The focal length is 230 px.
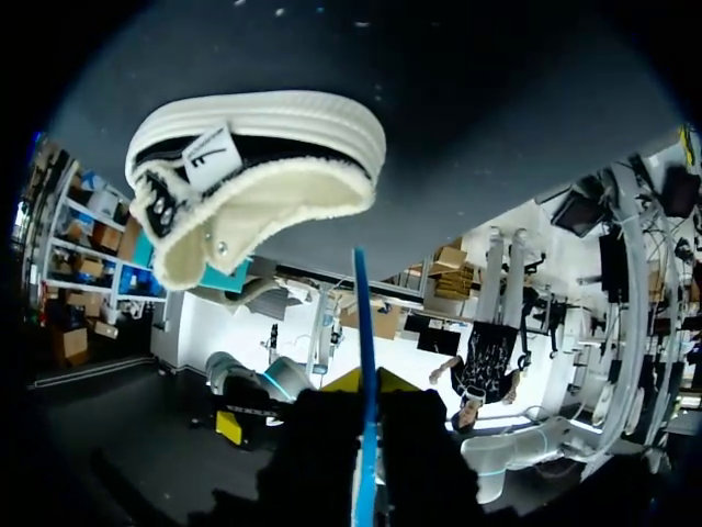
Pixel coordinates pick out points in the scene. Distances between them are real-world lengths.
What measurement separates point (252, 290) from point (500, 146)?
2.26m

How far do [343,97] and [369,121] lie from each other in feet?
0.07

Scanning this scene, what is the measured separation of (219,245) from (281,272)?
1338 millimetres

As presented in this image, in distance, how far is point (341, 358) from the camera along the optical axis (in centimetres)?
314.3

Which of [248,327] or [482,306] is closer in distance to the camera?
[482,306]

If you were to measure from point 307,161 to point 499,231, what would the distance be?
196.4 centimetres

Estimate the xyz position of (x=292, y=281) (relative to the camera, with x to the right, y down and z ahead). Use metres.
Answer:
(-0.500, 0.007, 1.506)

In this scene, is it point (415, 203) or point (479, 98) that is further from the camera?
point (415, 203)

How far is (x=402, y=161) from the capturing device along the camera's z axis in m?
0.15

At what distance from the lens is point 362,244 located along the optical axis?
1.250 feet

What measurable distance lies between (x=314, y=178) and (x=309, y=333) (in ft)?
10.65

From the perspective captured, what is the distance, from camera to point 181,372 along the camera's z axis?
291.9cm

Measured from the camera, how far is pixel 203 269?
152 millimetres

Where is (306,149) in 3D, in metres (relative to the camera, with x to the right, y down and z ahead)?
(-0.030, -0.066, 0.100)

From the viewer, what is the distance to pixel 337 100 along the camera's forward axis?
9.8 cm

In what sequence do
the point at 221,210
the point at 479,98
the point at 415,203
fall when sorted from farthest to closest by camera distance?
the point at 415,203 → the point at 221,210 → the point at 479,98

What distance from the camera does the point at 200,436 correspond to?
2333 millimetres

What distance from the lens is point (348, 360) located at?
10.349 feet

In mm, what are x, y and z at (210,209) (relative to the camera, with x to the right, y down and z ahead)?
(-83, -38, 98)

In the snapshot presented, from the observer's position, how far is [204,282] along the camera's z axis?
47.6 cm

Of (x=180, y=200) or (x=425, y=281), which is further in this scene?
(x=425, y=281)

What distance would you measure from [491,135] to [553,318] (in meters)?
4.06

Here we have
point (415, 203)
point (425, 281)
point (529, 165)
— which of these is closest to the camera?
point (529, 165)
